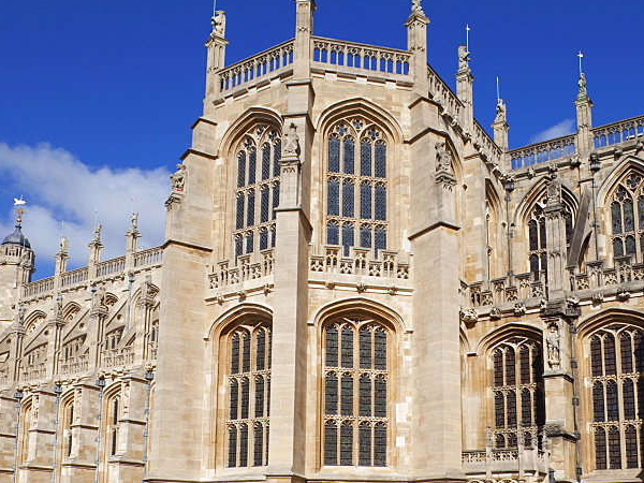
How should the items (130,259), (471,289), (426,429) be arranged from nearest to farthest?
(426,429), (471,289), (130,259)

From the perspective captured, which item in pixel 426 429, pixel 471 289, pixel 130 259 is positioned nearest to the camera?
pixel 426 429

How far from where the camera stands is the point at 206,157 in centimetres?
3248

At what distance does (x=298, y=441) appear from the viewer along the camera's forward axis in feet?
88.4

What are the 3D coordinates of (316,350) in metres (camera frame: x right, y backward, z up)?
(-0.18, -28.71, -3.45)

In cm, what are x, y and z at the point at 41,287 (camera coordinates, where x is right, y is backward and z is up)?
(-1886, -6201, -308)

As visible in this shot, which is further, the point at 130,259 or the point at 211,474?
the point at 130,259

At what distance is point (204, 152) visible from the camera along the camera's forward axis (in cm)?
3243

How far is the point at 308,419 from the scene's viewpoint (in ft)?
92.1

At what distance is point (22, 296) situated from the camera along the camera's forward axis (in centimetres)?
6274

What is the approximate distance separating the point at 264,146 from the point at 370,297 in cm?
672

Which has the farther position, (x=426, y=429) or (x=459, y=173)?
(x=459, y=173)

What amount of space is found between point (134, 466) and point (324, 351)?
15363 millimetres

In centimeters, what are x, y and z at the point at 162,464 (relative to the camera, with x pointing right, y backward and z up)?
(-493, -2828, -691)

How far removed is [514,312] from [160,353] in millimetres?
12374

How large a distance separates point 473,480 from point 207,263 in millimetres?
11445

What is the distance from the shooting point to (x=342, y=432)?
2856 centimetres

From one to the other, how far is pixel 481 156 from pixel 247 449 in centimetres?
1491

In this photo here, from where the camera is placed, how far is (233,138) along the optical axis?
3257 centimetres

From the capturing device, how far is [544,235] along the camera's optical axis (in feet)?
125

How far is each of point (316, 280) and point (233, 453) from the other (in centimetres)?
612

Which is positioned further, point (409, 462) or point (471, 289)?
point (471, 289)

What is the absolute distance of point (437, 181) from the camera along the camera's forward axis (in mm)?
29820
